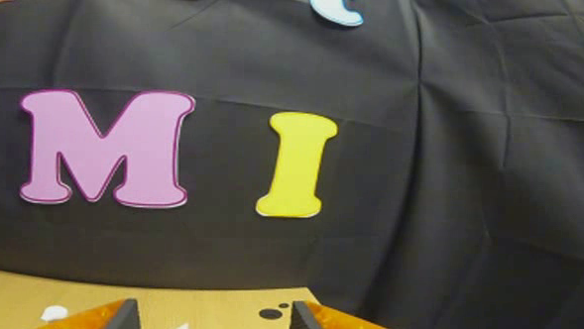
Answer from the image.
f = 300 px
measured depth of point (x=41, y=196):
482 mm
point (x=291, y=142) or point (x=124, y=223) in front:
Point (x=124, y=223)
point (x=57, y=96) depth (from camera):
470 mm
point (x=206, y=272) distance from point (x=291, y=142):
408 mm
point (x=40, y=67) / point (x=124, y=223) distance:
466 mm
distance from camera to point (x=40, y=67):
444 mm
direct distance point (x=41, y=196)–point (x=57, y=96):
260 mm
